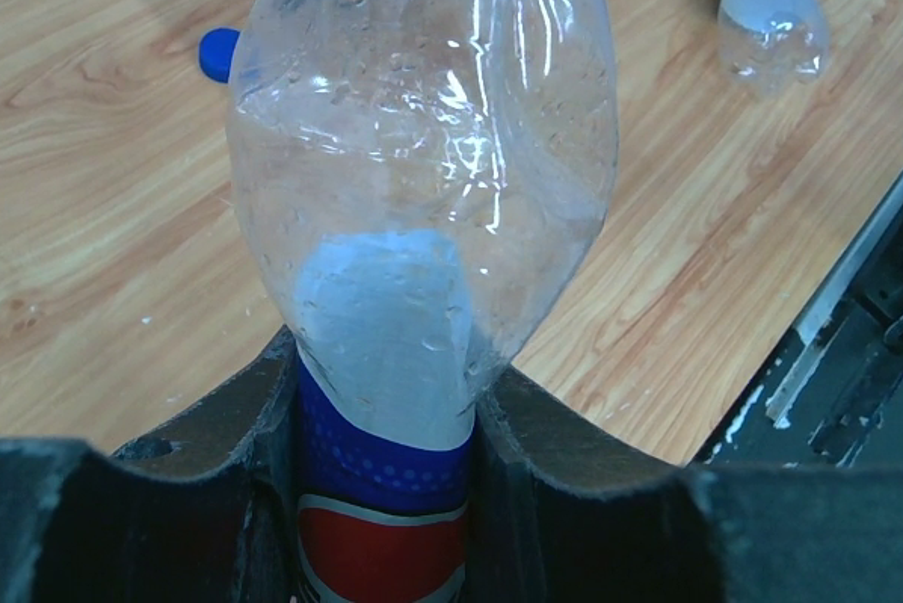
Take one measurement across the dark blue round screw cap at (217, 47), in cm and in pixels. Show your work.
True size ≈ 2.9 cm
Edges: (210, 78), (222, 28)
Apparent size = √((222 - 210)² + (78 - 28)²) = 51 px
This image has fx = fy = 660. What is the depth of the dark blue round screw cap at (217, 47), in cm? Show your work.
Distance = focal length · true size / apparent size = 660 · 2.9 / 51 = 37.5 cm
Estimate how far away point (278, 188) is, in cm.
7.7
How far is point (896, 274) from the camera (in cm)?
41.2
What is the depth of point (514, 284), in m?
0.076
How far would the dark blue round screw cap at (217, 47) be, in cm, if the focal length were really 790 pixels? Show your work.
Distance = focal length · true size / apparent size = 790 · 2.9 / 51 = 44.9 cm
